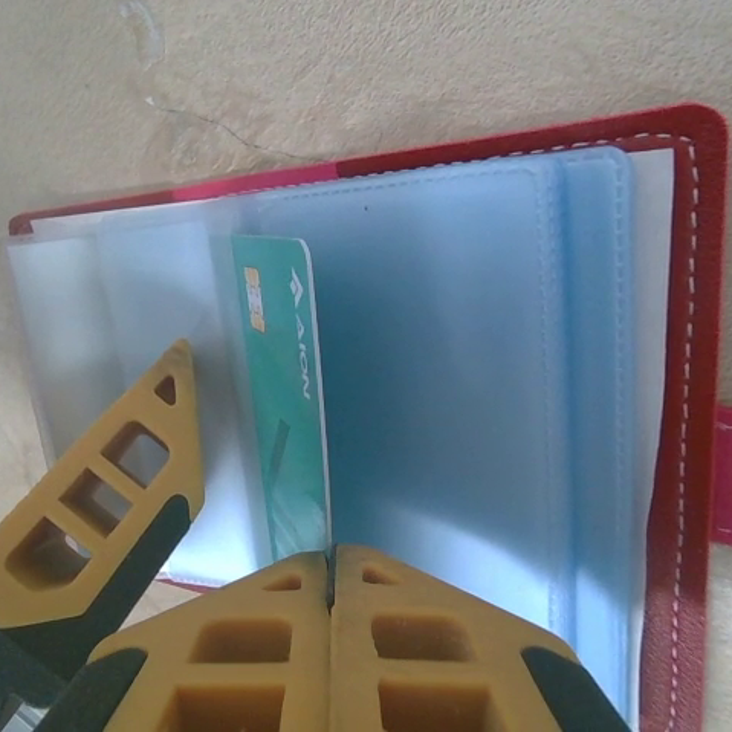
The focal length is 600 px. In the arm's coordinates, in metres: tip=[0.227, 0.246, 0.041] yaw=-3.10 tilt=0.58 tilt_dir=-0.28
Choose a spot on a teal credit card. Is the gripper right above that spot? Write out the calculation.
Teal credit card: at (286, 399)
Where the gripper would land: (405, 508)
Gap right in the picture ~ -0.013 m
Gap up in the picture ~ 0.026 m
Picture right, in the arm's axes = (cos(yaw), sin(yaw)) = (cos(-3.10), sin(-3.10)) = (-0.999, -0.042)
Picture up, in the arm's axes = (-sin(yaw), cos(yaw)) = (0.042, -0.999)
Move = gap right * picture right + gap up * picture up = -0.013 * (-0.999, -0.042) + 0.026 * (0.042, -0.999) = (0.014, -0.025) m
Target = tip + move = (0.227, 0.246) + (0.014, -0.025) = (0.241, 0.221) m
Length of the move = sqrt(0.014**2 + (-0.025)**2) = 0.029 m
Lined up (within 0.02 m)? 0.029 >= 0.02, so no
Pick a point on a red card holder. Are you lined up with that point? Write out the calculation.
Red card holder: at (696, 289)
Where the gripper would land: (405, 508)
Gap right in the picture ~ 0.041 m
Gap up in the picture ~ 0.045 m
Picture right, in the arm's axes = (cos(yaw), sin(yaw)) = (cos(-3.10), sin(-3.10)) = (-0.999, -0.042)
Picture up, in the arm's axes = (-sin(yaw), cos(yaw)) = (0.042, -0.999)
Move = gap right * picture right + gap up * picture up = 0.041 * (-0.999, -0.042) + 0.045 * (0.042, -0.999) = (-0.039, -0.047) m
Target = tip + move = (0.227, 0.246) + (-0.039, -0.047) = (0.188, 0.199) m
Length of the move = sqrt((-0.039)**2 + (-0.047)**2) = 0.061 m
Lined up (within 0.02 m)? 0.061 >= 0.02, so no
